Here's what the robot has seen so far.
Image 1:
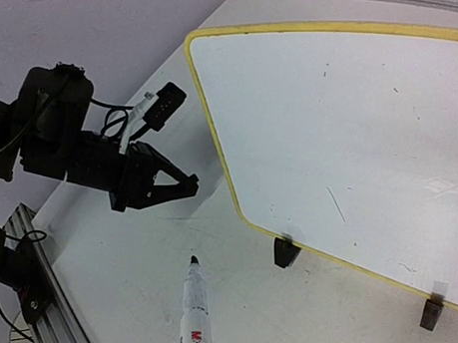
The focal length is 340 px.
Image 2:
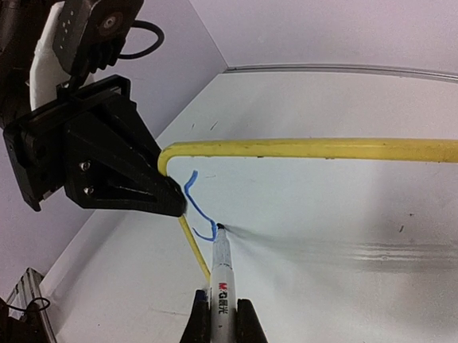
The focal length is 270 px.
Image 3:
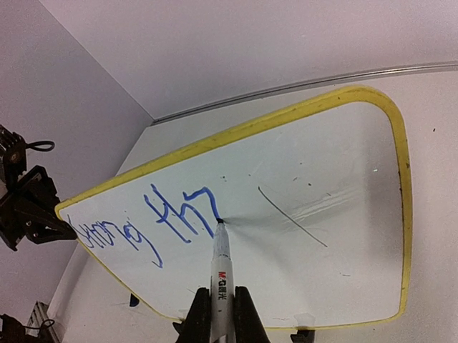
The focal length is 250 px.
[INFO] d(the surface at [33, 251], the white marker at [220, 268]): 71 centimeters.
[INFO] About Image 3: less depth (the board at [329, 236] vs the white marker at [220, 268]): The white marker.
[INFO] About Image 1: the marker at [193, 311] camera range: 10 centimeters.
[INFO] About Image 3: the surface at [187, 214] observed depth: 15 centimeters.
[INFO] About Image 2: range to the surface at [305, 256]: 12 centimeters.
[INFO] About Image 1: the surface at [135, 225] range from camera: 48 centimeters.
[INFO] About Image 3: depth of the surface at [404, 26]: 30 centimeters.
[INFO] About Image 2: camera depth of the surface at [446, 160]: 7 centimeters.
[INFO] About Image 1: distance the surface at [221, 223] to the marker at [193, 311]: 31 centimeters.
